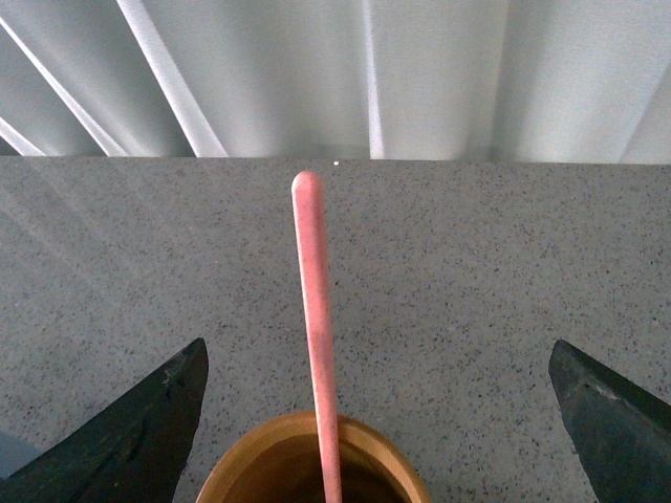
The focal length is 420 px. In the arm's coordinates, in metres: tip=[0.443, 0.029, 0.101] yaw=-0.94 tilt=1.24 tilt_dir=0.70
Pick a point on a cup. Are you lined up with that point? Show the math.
Cup: at (274, 465)
Where the gripper would land if lowered straight down: (389, 428)
Gap right in the picture ≈ -0.046 m
Gap up in the picture ≈ -0.006 m
Picture right, in the arm's axes = (cos(yaw), sin(yaw)) = (cos(-0.94), sin(-0.94)) = (0.590, -0.808)
Picture up, in the arm's axes = (-sin(yaw), cos(yaw)) = (0.808, 0.590)
Move = gap right · picture right + gap up · picture up = -0.046 · (0.590, -0.808) + (-0.006) · (0.808, 0.590) = (-0.032, 0.034) m
Target = tip + move = (0.443, 0.029) + (-0.032, 0.034) = (0.411, 0.063) m
Distance to move = √((-0.032)² + 0.034²) = 0.047 m
Lined up (within 0.02 m)? 0.047 ≥ 0.02, so no
